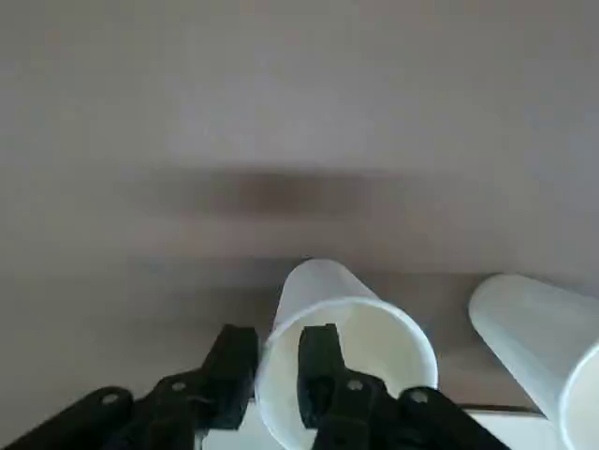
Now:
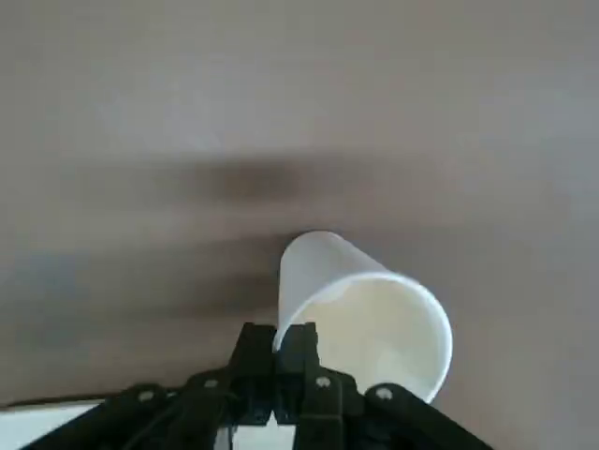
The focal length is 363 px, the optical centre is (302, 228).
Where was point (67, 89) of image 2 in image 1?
[317, 102]
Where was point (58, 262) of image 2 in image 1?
[275, 263]
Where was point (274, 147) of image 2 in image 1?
[494, 174]
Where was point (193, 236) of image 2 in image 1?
[402, 253]
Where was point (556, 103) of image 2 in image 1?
out of view
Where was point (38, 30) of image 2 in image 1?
[303, 48]
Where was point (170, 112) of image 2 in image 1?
[404, 131]
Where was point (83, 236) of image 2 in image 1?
[303, 241]
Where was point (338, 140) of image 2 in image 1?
[556, 172]
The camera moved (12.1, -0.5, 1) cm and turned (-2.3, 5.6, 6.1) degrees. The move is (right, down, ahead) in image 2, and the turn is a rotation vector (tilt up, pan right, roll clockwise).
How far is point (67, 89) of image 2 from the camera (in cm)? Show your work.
In image 1: (317, 102)
Lens distortion: small
Without the rotation = (317, 102) rotated by (2.3, -5.6, -6.1) degrees = (267, 86)
Shift in x = 267 - 67 = 200 px
Pixels from centre = 267 - 302 = -35 px
Depth = (focal length * move right - pixels from centre * move ahead) / shift = (363 * 12.1 - (-35) * 1) / 200 = (4392.3 - (-35)) / 200 = 4427.3 / 200 = 22.1 cm
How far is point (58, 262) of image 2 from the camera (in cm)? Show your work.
In image 1: (275, 263)
Lens distortion: small
Without the rotation = (275, 263) rotated by (2.3, -5.6, -6.1) degrees = (242, 253)
Shift in x = 242 - 58 = 184 px
Pixels from centre = 242 - 302 = -60 px
Depth = (focal length * move right - pixels from centre * move ahead) / shift = (363 * 12.1 - (-60) * 1) / 184 = (4392.3 - (-60)) / 184 = 4452.3 / 184 = 24.2 cm
